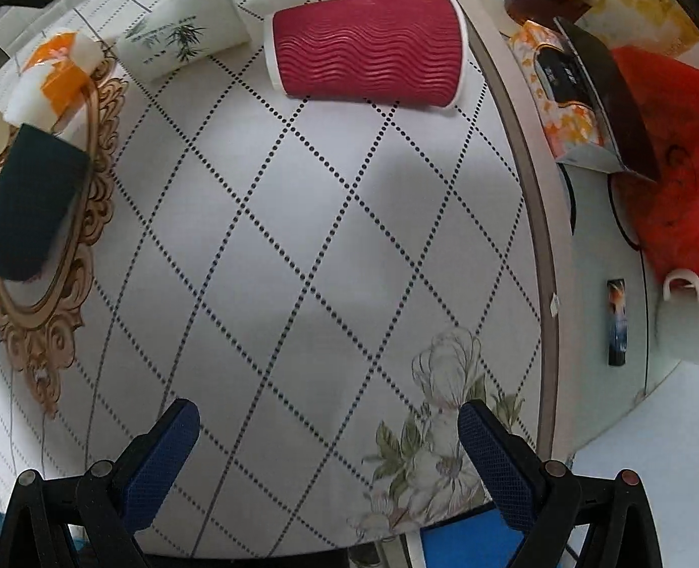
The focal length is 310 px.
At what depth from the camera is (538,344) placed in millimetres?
208

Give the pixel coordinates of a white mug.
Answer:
(689, 323)

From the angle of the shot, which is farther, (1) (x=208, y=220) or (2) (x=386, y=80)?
(1) (x=208, y=220)

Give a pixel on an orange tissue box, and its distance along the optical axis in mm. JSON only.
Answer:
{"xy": [553, 96], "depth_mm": 184}

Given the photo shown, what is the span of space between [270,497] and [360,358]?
0.122 metres

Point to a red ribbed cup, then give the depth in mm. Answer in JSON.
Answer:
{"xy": [366, 50], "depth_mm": 132}

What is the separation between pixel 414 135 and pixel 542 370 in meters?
0.205

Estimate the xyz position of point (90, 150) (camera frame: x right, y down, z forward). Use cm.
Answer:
(-20.2, -11.4, 16.5)

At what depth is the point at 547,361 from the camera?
0.209 metres

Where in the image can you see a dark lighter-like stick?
[617, 323]

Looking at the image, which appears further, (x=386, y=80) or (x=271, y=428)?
(x=271, y=428)

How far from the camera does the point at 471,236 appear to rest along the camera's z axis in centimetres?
20.2

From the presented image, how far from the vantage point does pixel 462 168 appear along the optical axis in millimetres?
203

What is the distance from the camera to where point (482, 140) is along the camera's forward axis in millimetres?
207

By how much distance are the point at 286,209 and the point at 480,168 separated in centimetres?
14.3

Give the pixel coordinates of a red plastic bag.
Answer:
(674, 156)

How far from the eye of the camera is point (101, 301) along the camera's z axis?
16.6cm

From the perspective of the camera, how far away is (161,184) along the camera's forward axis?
0.573ft

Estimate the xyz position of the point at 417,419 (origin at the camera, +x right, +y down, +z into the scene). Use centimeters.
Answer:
(4.7, 9.0, 19.2)

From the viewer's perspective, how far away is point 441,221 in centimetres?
19.9

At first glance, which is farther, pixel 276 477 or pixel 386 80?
pixel 276 477

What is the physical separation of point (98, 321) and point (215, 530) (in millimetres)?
184
